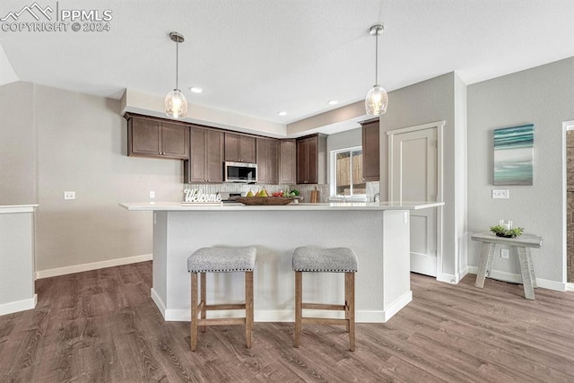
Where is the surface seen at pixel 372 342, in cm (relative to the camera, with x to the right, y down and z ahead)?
(66, 116, 202)

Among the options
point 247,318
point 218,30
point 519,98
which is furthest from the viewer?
point 519,98

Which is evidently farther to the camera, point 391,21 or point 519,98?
point 519,98

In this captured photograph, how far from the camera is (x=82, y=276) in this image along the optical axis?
3592 mm

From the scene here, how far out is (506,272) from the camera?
3.29 metres

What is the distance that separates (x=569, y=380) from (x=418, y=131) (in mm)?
2773

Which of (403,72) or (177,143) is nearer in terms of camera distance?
(403,72)

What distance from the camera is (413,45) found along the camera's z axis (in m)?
2.62

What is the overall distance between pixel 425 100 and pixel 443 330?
2.75 metres

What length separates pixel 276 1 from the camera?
2.02 metres

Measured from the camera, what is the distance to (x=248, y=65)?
3.04 metres

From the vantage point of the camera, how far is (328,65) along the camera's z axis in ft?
10.1

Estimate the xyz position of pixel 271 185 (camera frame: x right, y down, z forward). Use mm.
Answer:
(-369, -148, 6184)

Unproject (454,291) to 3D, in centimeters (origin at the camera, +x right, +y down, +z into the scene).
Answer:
(191, 114, 301)

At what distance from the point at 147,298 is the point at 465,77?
4.65 m

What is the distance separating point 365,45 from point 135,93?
10.3ft

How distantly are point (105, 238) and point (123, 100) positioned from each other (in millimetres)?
2098

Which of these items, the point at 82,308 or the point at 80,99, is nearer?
the point at 82,308

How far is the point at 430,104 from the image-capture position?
3.43 metres

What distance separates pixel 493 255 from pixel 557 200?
0.92 metres

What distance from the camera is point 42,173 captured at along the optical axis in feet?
11.6

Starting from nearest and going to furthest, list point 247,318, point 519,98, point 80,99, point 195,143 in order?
point 247,318 → point 519,98 → point 80,99 → point 195,143

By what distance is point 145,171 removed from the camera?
438cm
